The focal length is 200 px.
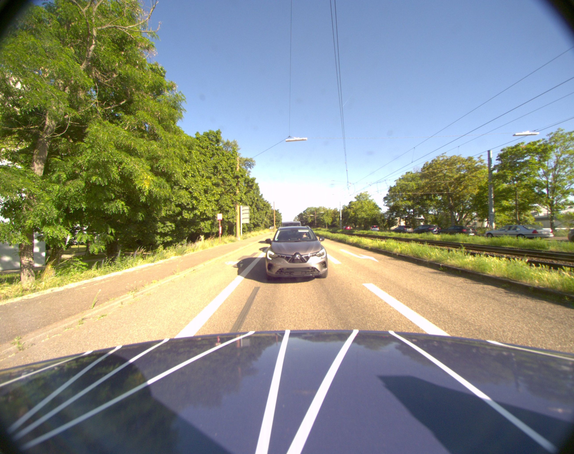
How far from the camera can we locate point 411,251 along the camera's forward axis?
8.94 metres

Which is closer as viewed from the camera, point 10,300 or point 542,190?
point 10,300

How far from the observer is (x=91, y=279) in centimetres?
669

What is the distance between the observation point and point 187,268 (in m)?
8.74

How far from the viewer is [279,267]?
5223 millimetres

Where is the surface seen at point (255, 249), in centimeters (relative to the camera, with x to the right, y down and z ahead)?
(-263, 161, 1604)

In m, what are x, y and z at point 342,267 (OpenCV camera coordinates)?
(2.16, 1.53, 8.01)

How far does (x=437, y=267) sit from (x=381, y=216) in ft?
205

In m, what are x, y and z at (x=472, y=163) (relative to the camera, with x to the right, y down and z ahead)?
(29.40, -10.50, 32.10)

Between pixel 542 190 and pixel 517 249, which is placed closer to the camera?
pixel 517 249

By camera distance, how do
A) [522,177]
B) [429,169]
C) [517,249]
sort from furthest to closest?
[429,169] > [522,177] > [517,249]

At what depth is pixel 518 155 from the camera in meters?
23.6

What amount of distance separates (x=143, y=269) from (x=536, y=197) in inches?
1592

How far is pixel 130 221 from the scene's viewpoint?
10.3 meters

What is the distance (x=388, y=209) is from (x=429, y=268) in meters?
53.2

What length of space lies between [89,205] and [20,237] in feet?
7.55

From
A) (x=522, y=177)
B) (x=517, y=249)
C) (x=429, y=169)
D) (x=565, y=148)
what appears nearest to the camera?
(x=517, y=249)

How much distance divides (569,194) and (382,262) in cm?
3277

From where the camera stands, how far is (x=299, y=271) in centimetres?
518

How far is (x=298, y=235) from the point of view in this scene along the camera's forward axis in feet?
22.8

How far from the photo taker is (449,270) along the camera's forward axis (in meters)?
6.36

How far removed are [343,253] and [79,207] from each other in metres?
11.6

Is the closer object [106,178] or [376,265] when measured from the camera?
[106,178]
